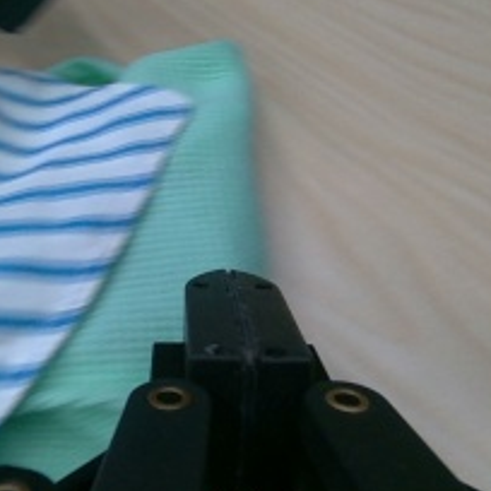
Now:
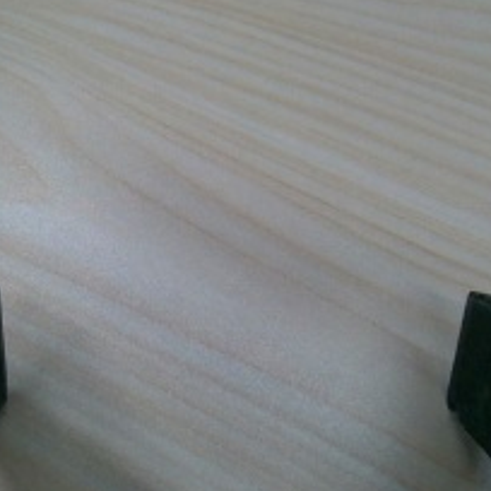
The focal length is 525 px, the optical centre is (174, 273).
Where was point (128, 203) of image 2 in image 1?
[483, 365]
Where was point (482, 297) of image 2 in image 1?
on the gripper
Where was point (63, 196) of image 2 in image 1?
[427, 344]
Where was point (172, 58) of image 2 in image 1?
out of view
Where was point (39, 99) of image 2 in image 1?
[406, 250]
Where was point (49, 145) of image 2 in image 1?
[415, 294]
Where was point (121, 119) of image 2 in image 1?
[477, 284]
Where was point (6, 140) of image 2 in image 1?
[379, 281]
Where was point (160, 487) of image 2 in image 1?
out of view
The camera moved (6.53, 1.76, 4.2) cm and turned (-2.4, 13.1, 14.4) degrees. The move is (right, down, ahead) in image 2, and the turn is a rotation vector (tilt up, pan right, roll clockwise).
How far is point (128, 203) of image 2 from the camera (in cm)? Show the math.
Same point in image 1: (483, 365)
Lens distortion: small
Without the rotation = (483, 365) rotated by (2.4, -13.1, -14.4) degrees = (347, 277)
Shift in x = 347 − 128 = 219 px
Pixels from centre = 347 − 174 = 173 px
Depth = (focal length × move right − pixels from centre × move ahead) / shift = (525 × 6.53 − 173 × 4.2) / 219 = (3428.25 − 726.6) / 219 = 2701.65 / 219 = 12.3 cm
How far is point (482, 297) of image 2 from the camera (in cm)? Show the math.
Same point in image 1: it moves with the camera, so can't triangulate
Depth by eye ≈ 8.1 cm
